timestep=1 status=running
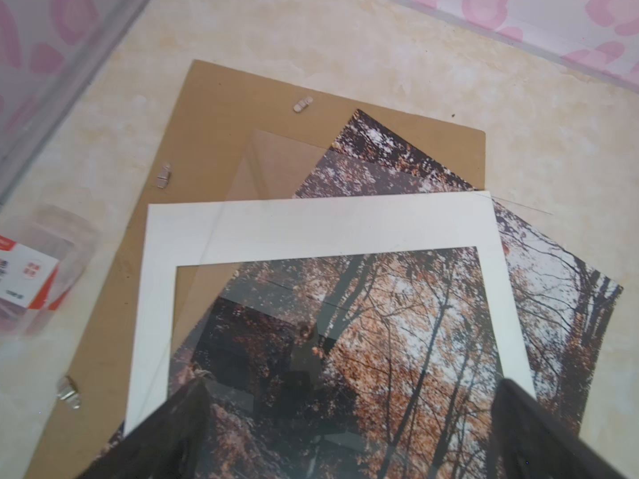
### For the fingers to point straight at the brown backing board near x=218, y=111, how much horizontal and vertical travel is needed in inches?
4.7 inches to the left, 2.0 inches up

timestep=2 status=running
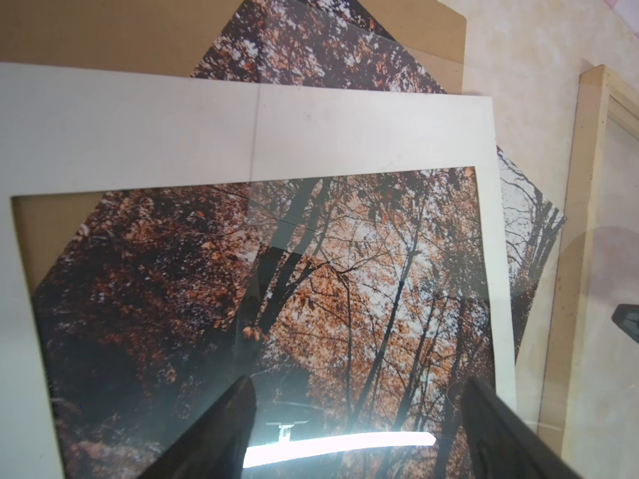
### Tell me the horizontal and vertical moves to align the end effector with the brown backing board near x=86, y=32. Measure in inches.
4.7 inches to the left, 4.4 inches up

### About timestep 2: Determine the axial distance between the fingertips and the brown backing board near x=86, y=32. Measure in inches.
roughly 3.5 inches

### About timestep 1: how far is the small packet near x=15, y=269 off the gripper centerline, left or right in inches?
8.7 inches to the left

